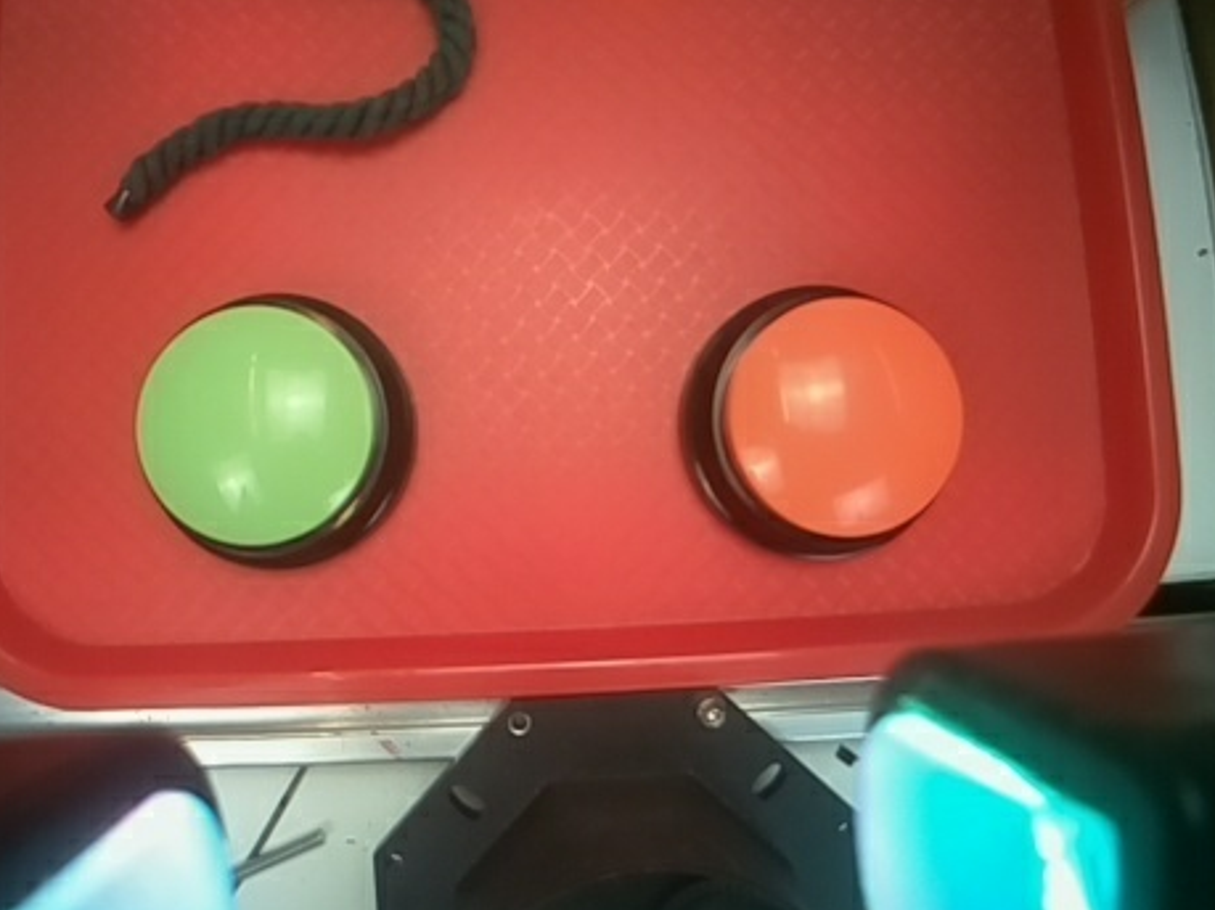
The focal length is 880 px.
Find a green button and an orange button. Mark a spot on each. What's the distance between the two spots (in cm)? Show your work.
Green button: at (266, 432), depth ≈ 24.4 cm
Orange button: at (835, 416), depth ≈ 25.4 cm
Difference across the image ≈ 16.3 cm
Depth difference = 25.4 - 24.4 = 1.0 cm
Straight-line distance = √(difference across the image² + depth difference²) = √(16.3² + 1.0²) = 16.3 cm
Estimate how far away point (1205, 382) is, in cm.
30.4
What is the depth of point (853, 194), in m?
0.291
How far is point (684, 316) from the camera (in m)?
0.286
